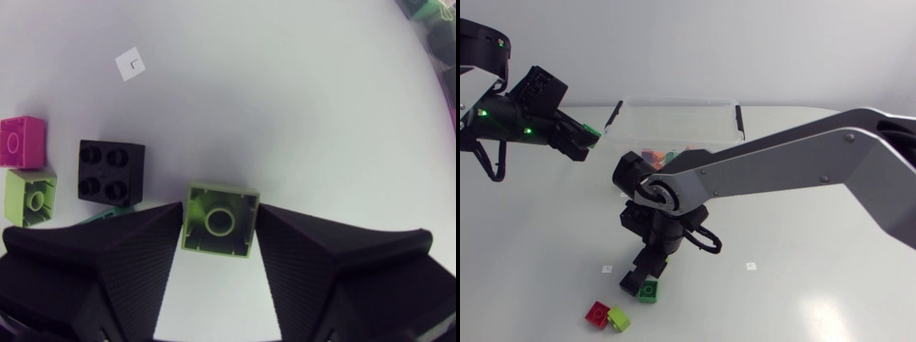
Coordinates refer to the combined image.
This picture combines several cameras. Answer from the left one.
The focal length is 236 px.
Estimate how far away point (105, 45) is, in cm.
12.8
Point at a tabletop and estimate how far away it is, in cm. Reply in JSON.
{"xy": [293, 96], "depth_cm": 12.5}
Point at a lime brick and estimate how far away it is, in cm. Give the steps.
Location: (221, 217)
Edges: (184, 215), (252, 225)
Size in the image = √((252 − 184)² + (225 − 215)²) = 69 px
Physical size ≈ 3.6 cm
Distance from the camera = focal length × physical size / size in the image = 236 × 3.6 / 69 = 12.3 cm
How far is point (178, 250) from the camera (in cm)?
12.1
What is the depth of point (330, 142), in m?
0.12
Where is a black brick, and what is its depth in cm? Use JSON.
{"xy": [112, 172], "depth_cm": 10.6}
